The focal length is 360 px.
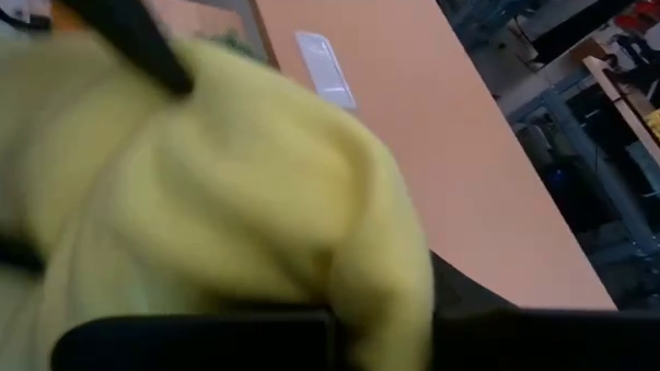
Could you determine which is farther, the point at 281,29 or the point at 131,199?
the point at 281,29

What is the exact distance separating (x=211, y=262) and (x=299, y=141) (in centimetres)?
3.2

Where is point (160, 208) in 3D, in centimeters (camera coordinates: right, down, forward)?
(-3.7, 0.5, 7.7)

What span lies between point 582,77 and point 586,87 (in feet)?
0.230

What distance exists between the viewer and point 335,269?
6.6cm

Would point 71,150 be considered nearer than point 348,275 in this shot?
No

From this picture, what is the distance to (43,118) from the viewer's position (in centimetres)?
9.4

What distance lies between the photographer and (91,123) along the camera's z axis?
91mm

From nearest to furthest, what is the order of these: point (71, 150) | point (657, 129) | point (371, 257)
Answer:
point (371, 257) → point (71, 150) → point (657, 129)

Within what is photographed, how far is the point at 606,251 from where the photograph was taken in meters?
2.280

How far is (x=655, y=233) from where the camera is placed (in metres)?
2.144

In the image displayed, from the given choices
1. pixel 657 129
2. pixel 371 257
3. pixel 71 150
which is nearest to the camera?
pixel 371 257

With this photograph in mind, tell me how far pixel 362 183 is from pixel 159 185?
4.6cm

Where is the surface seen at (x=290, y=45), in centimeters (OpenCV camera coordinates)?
(-7.9, -28.1, 71.0)

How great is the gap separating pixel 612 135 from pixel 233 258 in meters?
2.872

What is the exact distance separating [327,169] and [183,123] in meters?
0.038

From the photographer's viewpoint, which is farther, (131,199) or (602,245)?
(602,245)

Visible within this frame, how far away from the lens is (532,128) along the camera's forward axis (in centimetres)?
262.7

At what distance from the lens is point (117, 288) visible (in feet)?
0.243

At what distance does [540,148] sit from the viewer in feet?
8.261

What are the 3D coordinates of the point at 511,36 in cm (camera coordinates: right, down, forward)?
(189.3, -155.1, 369.8)

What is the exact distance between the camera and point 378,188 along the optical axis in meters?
0.070

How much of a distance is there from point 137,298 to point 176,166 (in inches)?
1.16
